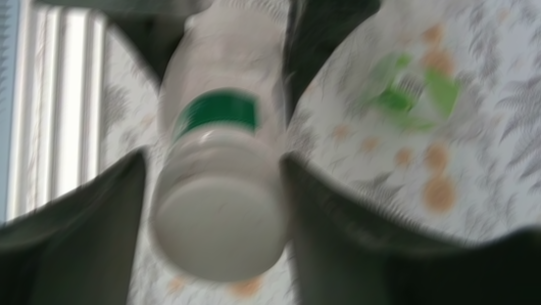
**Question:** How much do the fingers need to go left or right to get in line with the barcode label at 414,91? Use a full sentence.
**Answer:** The sideways correction needed to align the end effector with the barcode label at 414,91 is 7.8 inches to the right.

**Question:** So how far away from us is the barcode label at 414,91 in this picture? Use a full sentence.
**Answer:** The camera is separated from the barcode label at 414,91 by 15.7 inches.

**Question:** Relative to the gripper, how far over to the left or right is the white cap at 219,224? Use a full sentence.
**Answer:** The sideways correction needed to align the end effector with the white cap at 219,224 is 0.1 inches to the right.

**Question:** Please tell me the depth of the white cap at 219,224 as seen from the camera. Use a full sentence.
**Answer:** Relative to the camera, the white cap at 219,224 sits at a depth of 4.3 inches.

